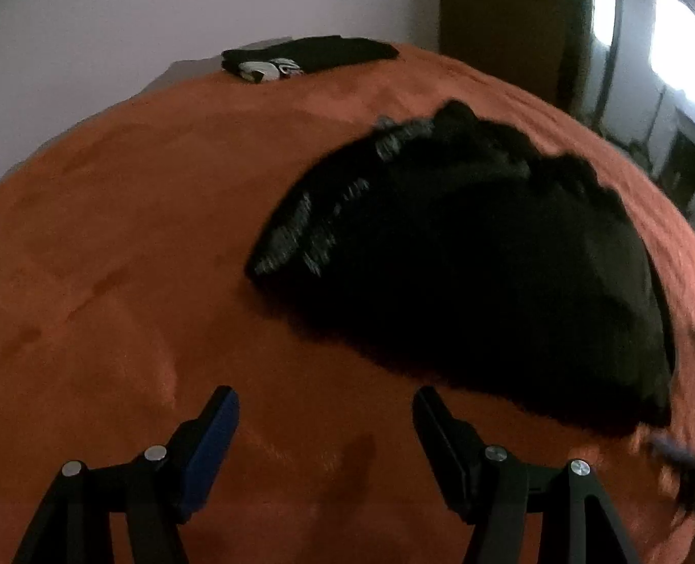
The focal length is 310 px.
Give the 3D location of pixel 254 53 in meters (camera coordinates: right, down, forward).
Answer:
(-0.182, -0.489, 0.515)

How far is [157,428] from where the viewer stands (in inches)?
5.03

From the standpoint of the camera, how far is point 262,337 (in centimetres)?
16.3

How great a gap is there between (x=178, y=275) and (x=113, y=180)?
21.9cm

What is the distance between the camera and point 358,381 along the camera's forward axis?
0.479 feet

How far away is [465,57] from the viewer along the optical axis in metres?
0.993

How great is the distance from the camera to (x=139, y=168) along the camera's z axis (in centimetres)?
29.2

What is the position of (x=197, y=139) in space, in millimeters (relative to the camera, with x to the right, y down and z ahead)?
(-174, -174, 318)

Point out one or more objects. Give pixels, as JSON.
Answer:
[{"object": "black garment", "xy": [481, 278]}]

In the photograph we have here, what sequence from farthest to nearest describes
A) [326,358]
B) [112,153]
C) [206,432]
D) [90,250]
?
[112,153] > [90,250] > [326,358] > [206,432]

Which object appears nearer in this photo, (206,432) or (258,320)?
(206,432)

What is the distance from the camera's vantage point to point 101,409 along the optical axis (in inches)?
5.13

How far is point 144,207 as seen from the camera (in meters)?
0.245

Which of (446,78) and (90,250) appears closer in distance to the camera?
(90,250)

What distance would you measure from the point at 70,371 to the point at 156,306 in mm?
82

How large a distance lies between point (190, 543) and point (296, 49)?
73.1 centimetres

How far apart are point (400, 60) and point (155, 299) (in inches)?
24.82

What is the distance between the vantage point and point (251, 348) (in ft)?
0.523
